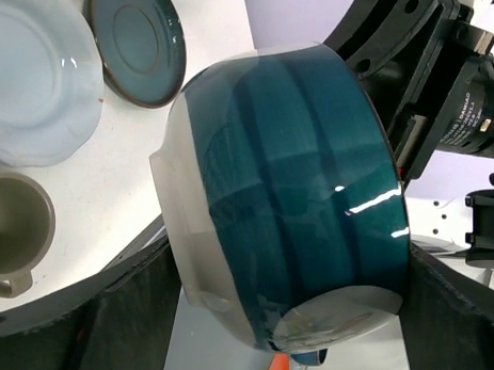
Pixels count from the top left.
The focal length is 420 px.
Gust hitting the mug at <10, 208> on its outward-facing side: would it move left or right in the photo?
right
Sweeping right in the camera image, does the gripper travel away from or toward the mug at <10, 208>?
away from
